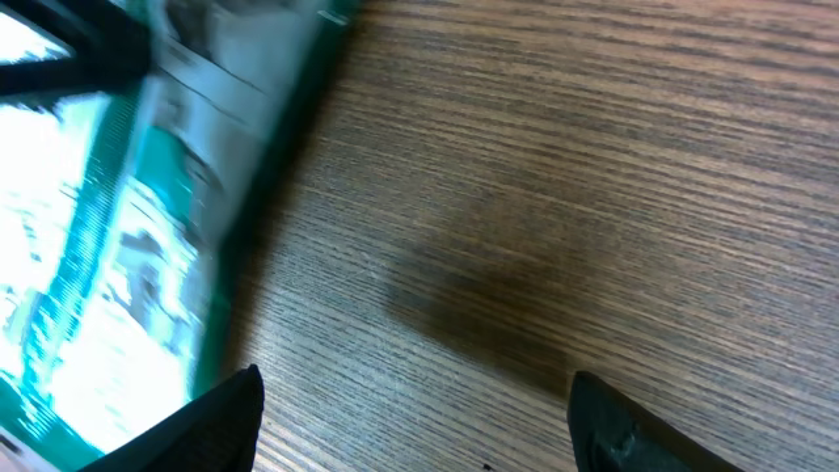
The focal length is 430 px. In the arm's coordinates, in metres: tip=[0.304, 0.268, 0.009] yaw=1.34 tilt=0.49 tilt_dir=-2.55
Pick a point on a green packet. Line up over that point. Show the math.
Green packet: pixel (138, 346)
Spot straight below the gripper: (443, 357)
Gap right in the image ≈ -0.117 m
Gap up in the image ≈ -0.013 m, after correcting for the viewing angle (in raw pixels, the point is above the landing spot)
Image right, in the arm's axes = (cos(yaw), sin(yaw)) = (cos(1.34), sin(1.34)) = (0.229, 0.973)
Image up, in the arm's axes = (-sin(yaw), cos(yaw)) = (-0.973, 0.229)
Move = gap right · image right + gap up · image up = -0.117 · (0.229, 0.973) + (-0.013) · (-0.973, 0.229) = (-0.014, -0.117) m
New position = tip + move = (0.304, 0.268) + (-0.014, -0.117) = (0.290, 0.151) m
Length of the move = √((-0.014)² + (-0.117)²) = 0.118 m
Lined up before moving (within 0.02 m)? 0.118 ≥ 0.02, so no
